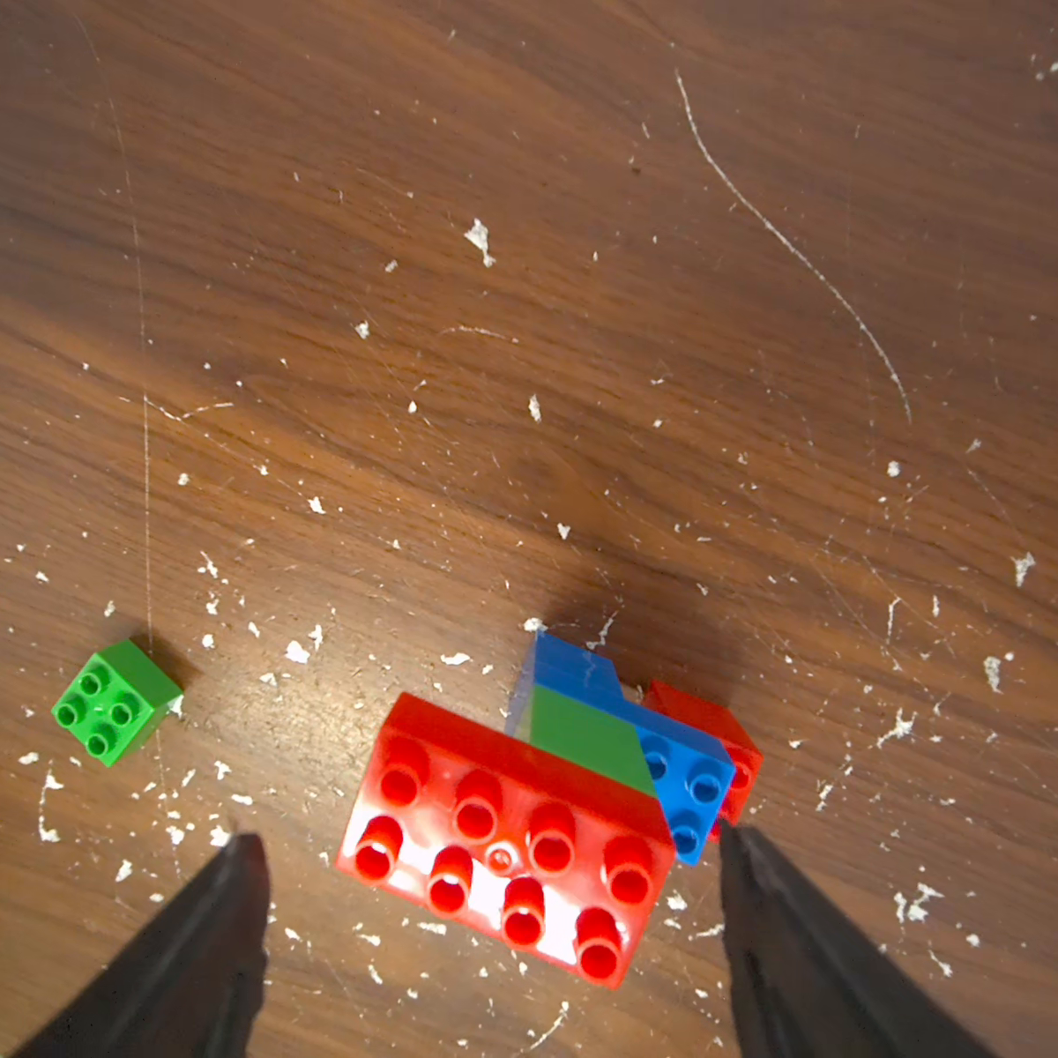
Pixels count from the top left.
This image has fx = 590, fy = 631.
**in the image, relative to the long red lego brick located at (490, 831), is the green block located at (121, 696) left or right?**
left

**depth relative to the camera, the green block located at (121, 696) vs the long red lego brick located at (490, 831): farther or closer?**
farther

